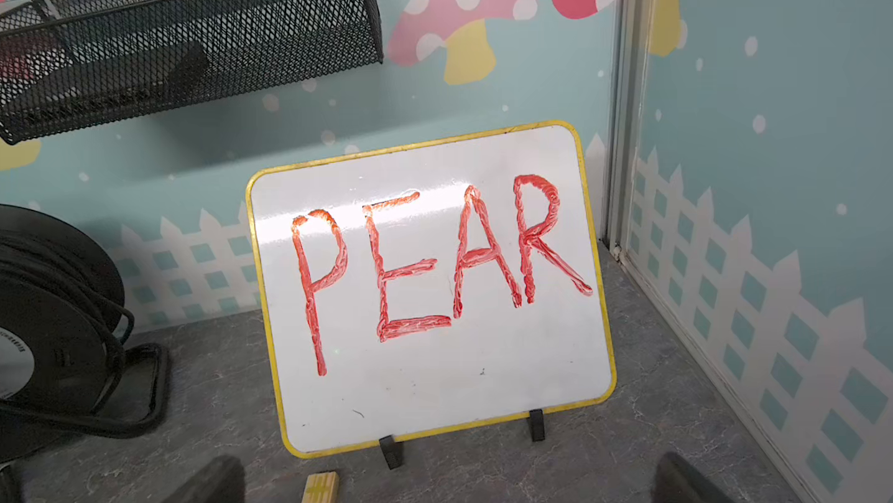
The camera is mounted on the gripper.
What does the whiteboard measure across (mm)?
352 mm
